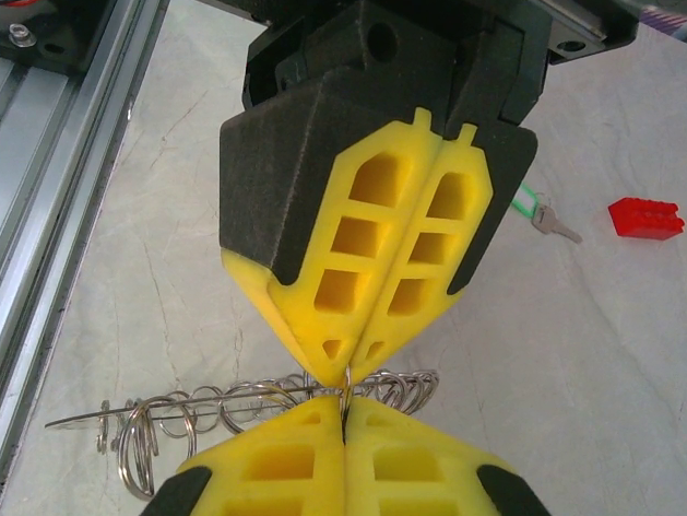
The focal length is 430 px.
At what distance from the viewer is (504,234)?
35.0 cm

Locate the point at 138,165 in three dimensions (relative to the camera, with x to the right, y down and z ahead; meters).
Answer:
(-0.127, -0.057, 0.263)

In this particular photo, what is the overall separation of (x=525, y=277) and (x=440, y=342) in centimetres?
10.2

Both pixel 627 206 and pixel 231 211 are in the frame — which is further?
pixel 627 206

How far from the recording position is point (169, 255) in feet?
0.819

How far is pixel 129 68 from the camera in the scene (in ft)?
0.952

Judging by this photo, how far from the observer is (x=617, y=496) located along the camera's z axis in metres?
0.293

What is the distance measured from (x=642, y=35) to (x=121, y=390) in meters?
0.728

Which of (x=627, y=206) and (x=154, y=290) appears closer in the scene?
(x=154, y=290)

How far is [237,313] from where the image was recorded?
0.821 feet

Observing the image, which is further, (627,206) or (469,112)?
(627,206)

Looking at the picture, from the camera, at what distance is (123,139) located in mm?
267

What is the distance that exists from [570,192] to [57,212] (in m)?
0.408

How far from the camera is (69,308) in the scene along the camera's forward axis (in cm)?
22.1

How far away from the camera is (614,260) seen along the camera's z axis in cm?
38.5

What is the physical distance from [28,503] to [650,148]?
0.607m

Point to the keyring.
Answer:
[212,410]

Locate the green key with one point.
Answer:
[546,221]

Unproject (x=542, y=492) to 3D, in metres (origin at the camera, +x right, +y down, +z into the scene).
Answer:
(0.128, 0.151, 0.275)
